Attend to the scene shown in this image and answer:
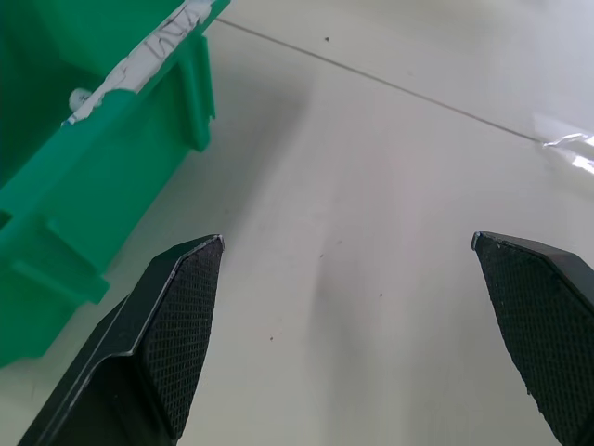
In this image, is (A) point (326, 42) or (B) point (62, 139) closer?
(B) point (62, 139)

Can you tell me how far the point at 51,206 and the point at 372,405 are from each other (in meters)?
0.138

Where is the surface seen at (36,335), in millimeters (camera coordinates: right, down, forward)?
(-92, 41, 130)

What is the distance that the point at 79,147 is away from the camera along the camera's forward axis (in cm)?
10.5

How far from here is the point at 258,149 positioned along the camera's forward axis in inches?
8.07

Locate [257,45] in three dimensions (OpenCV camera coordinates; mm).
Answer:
(-24, -121, 249)

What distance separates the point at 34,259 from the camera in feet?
0.343

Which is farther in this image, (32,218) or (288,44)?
(288,44)

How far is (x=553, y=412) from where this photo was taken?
69 mm

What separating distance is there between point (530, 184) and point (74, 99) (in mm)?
257

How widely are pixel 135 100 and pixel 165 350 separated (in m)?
0.087

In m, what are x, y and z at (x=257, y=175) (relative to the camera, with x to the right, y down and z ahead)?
(-0.019, -0.026, 0.197)

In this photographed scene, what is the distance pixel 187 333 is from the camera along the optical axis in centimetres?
7.3

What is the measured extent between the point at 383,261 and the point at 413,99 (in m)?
0.126

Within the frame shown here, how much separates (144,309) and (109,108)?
7.8cm

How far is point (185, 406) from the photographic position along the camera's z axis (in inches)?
2.74

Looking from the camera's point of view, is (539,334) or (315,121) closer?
(539,334)

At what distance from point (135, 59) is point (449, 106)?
0.206 metres

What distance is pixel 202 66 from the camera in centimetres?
15.3

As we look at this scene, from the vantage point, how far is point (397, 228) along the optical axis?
19.3 centimetres

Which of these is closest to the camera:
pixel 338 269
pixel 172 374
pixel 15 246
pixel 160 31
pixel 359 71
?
pixel 172 374

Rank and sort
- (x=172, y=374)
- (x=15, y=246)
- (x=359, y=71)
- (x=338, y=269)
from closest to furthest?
1. (x=172, y=374)
2. (x=15, y=246)
3. (x=338, y=269)
4. (x=359, y=71)

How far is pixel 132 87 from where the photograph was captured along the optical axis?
11.7 cm
